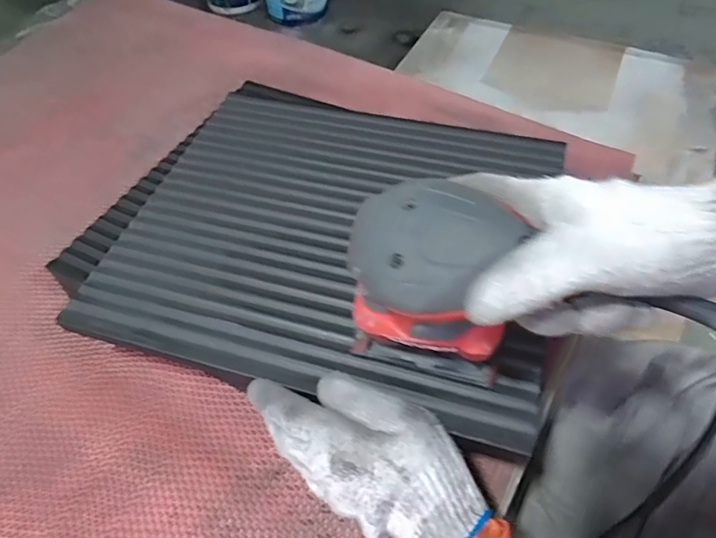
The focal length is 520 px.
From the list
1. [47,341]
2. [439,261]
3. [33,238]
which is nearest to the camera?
[439,261]

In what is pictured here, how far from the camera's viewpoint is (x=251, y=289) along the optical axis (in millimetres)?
419

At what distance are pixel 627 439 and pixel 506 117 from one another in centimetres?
40.2

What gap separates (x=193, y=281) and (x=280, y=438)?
15.4 centimetres

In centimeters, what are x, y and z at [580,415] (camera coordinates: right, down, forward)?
(21.3, 14.0, 49.7)

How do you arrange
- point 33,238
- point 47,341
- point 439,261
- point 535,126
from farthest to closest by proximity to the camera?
point 535,126, point 33,238, point 47,341, point 439,261

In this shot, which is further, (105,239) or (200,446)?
(105,239)

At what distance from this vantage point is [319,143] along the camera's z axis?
20.76 inches

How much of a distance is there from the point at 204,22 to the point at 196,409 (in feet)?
2.08

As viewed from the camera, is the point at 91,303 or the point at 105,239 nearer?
the point at 91,303

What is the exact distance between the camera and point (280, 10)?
1951mm

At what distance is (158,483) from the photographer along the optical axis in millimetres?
405

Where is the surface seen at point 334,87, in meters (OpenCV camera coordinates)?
(-0.031, -0.242, 0.691)

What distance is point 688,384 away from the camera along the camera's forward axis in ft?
1.50

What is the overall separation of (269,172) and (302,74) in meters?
0.25

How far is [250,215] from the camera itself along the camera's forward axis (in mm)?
468

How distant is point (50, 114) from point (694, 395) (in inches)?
31.74

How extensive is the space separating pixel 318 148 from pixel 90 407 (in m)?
0.31

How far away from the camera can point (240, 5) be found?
6.805ft

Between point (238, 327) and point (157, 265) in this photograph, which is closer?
point (238, 327)

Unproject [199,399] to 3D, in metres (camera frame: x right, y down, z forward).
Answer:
(-0.136, 0.112, 0.444)

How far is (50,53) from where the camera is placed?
774mm

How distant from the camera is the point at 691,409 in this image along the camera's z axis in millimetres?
447
